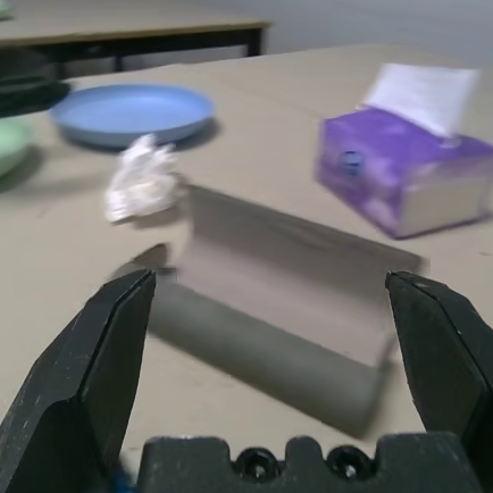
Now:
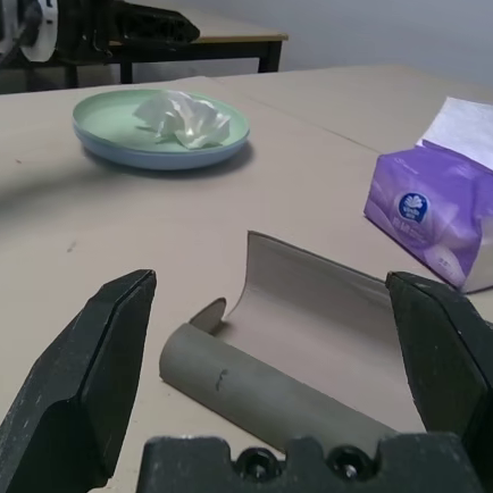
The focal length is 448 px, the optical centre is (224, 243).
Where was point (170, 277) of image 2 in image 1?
[125, 235]
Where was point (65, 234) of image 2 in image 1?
[38, 205]
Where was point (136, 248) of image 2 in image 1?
[101, 213]
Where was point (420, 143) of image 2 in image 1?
[360, 107]
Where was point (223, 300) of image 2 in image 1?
[162, 246]
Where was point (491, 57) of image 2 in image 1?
[472, 30]
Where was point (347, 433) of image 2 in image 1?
[254, 337]
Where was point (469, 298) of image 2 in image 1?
[402, 242]
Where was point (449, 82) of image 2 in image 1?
[426, 56]
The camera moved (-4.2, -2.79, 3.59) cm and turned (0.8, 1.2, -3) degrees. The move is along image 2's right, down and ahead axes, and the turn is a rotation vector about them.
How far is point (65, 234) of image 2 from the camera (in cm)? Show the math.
In image 1: (38, 205)
Lens distortion: small
Without the rotation = (38, 205) rotated by (-0.8, -1.2, 3) degrees = (29, 201)
Parallax in x = 29 - 65 = -36 px
Pixels from centre = 29 - 224 = -195 px
Depth = (focal length · move right - pixels from centre · move ahead) / parallax = (448 · (-4.2) - (-195) · 3.59) / (-36) = (-1881.6 - (-700.05)) / (-36) = -1181.55 / (-36) = 32.8 cm
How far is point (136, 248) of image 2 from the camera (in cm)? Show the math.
In image 1: (101, 213)
Lens distortion: small
Without the rotation = (101, 213) rotated by (-0.8, -1.2, 3) degrees = (93, 212)
Parallax in x = 93 - 136 = -43 px
Pixels from centre = 93 - 224 = -131 px
Depth = (focal length · move right - pixels from centre · move ahead) / parallax = (448 · (-4.2) - (-131) · 3.59) / (-43) = (-1881.6 - (-470.29)) / (-43) = -1411.31 / (-43) = 32.8 cm
